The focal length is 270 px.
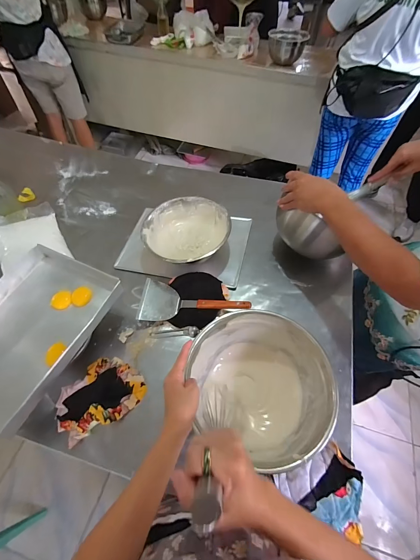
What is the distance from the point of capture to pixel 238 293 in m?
0.70

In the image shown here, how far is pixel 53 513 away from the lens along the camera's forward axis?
1033mm

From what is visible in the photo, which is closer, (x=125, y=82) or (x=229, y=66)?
(x=229, y=66)

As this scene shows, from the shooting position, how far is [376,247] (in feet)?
1.45

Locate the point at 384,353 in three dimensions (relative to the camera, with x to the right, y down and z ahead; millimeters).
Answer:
(452, 191, 703)

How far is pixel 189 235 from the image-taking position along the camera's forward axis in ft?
2.56

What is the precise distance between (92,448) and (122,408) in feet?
0.29

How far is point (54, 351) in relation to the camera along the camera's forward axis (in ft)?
1.76

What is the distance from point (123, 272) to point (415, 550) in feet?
4.81

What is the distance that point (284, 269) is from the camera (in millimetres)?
770

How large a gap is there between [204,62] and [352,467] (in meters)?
2.10

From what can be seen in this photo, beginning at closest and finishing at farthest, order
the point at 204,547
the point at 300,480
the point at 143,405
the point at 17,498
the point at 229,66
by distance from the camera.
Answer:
1. the point at 204,547
2. the point at 300,480
3. the point at 143,405
4. the point at 17,498
5. the point at 229,66

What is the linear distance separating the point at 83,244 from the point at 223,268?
1.387 feet

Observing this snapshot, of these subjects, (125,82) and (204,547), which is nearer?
(204,547)

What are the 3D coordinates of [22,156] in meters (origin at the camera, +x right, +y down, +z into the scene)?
(-0.727, -0.480, 1.051)

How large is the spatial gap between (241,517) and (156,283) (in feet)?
1.73

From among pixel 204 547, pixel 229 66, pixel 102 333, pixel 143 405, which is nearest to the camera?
pixel 204 547

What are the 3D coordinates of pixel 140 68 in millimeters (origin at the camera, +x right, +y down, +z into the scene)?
(-465, -1422, 1819)

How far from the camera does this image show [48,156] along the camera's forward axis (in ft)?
3.41

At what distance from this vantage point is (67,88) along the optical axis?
65.85 inches

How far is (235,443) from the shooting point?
0.898ft

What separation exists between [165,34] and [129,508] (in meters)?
2.22

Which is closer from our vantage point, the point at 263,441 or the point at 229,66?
the point at 263,441
